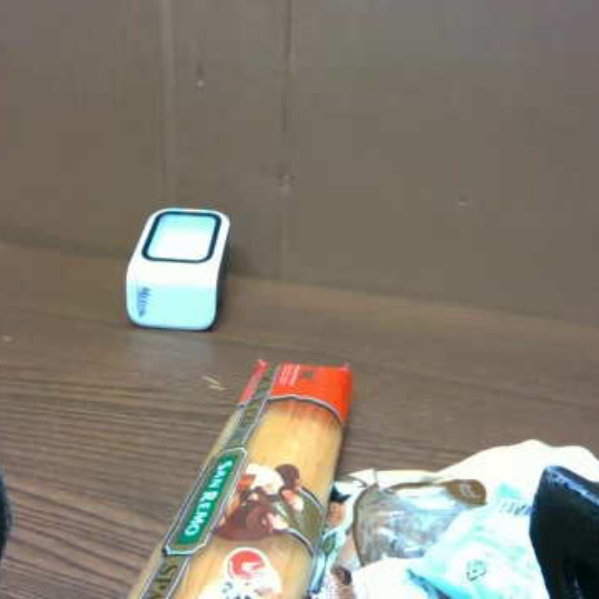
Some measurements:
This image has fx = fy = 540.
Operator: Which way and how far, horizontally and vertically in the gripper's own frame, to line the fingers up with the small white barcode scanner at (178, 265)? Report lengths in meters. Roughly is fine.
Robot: 0.09 m to the left, then 0.12 m down
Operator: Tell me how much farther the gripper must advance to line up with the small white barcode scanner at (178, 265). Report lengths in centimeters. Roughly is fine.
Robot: approximately 42 cm
